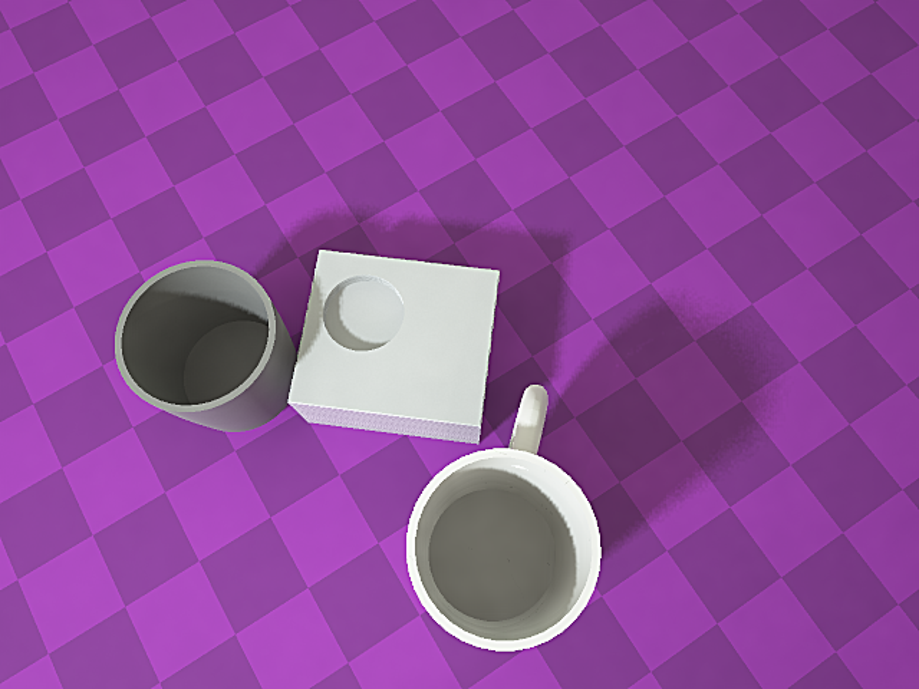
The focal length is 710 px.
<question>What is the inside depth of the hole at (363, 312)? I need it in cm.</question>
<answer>Approx. 0.7 centimeters.</answer>
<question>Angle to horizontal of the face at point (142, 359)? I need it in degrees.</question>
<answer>Approx. 88 degrees.</answer>
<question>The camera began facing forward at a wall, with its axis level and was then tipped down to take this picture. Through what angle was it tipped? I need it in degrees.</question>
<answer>Approx. 72 degrees.</answer>
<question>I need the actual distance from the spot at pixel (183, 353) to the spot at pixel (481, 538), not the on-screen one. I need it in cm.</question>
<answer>Approx. 17.9 centimeters.</answer>
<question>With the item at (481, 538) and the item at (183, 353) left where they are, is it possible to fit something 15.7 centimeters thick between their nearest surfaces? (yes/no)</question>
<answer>No.</answer>
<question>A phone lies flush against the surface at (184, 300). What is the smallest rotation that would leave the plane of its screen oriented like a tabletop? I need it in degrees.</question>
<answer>Approx. 87 degrees.</answer>
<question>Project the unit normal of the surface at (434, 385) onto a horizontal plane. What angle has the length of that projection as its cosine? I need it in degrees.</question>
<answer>Approx. 90 degrees.</answer>
